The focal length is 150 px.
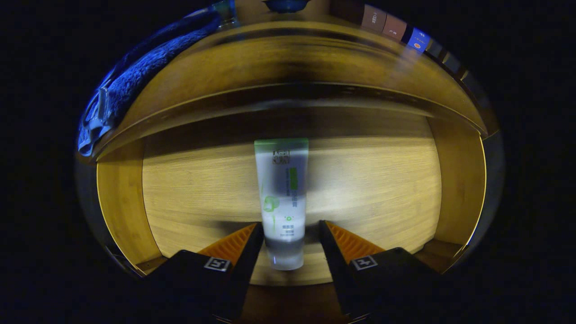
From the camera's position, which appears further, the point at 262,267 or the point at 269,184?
the point at 262,267

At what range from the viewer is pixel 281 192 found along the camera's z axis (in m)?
0.10

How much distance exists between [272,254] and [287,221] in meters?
0.05

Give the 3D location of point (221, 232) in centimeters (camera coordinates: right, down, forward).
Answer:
(-7.7, 8.2, 13.5)

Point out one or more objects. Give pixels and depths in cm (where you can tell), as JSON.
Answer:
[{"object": "tube", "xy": [283, 197], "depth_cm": 10.4}, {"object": "blue towel", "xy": [148, 67]}, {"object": "open drawer", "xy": [135, 211]}]

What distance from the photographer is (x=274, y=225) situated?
0.357 feet

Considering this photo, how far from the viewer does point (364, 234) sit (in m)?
0.14

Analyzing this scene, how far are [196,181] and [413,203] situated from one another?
0.26 metres

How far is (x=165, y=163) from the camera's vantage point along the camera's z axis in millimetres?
129

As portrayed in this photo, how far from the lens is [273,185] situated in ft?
0.34

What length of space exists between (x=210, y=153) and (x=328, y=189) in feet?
0.39

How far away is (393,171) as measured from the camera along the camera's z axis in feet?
0.43

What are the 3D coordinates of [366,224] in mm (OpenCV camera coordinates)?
(82, 71, 135)

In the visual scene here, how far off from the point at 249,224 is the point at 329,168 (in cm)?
10.0

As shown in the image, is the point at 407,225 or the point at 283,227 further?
the point at 407,225

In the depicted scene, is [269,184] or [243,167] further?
[243,167]

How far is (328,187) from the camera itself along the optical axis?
131 mm

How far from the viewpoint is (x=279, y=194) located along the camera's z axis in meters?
0.10
